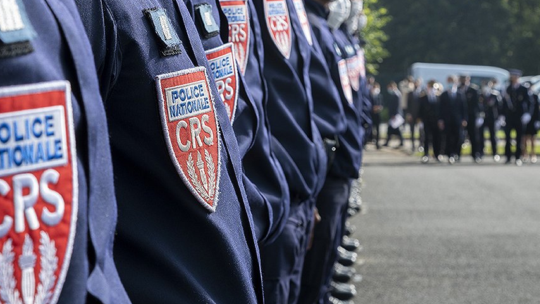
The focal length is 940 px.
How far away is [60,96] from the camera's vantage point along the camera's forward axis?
3.31ft

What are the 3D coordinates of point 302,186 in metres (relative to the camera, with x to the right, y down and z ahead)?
(0.11, 0.11, 3.05)

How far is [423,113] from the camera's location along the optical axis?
17901 mm

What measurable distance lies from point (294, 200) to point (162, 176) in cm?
172

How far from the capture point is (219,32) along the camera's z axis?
223cm

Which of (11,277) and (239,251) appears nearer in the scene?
(11,277)

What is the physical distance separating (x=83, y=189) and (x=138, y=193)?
41cm

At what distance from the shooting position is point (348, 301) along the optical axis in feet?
18.7

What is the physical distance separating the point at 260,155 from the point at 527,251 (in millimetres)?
5147

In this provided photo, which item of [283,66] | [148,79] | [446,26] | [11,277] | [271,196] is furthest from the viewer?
[446,26]

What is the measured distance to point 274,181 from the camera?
101 inches

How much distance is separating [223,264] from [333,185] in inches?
114

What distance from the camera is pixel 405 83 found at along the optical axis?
23567mm

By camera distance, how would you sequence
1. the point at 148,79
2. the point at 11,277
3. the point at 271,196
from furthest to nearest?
1. the point at 271,196
2. the point at 148,79
3. the point at 11,277

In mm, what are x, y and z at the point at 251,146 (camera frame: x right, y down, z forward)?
(-47, -13, 2432)

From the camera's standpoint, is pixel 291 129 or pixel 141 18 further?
pixel 291 129

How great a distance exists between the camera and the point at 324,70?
12.2 feet

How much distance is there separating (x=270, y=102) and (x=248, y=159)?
1.72ft

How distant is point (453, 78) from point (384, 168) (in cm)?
363

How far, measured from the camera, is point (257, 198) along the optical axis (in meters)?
2.22

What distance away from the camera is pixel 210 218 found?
1.52 m

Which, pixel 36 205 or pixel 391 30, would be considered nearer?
pixel 36 205

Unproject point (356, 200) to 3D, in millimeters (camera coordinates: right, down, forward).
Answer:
(811, 449, 8752)
